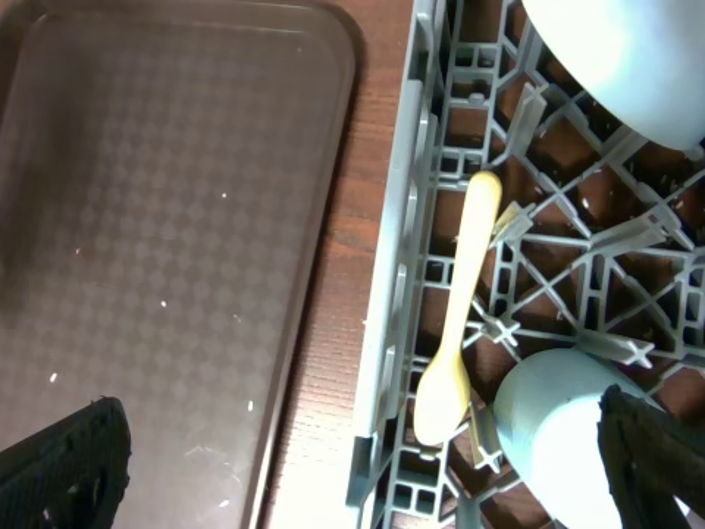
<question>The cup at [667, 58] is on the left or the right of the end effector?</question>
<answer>right</answer>
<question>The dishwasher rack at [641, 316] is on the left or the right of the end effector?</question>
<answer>right</answer>
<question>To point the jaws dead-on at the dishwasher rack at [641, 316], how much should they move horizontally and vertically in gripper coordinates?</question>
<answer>right: 16.1 cm / down: 6.7 cm</answer>
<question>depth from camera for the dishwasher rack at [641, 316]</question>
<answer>26.6 cm</answer>
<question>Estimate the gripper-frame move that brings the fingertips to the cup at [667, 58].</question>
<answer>right: 12.1 cm / up: 6.7 cm / forward: 12.9 cm</answer>
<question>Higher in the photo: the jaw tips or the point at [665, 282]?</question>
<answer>the point at [665, 282]</answer>
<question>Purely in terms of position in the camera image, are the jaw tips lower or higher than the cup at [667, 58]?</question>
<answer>lower</answer>
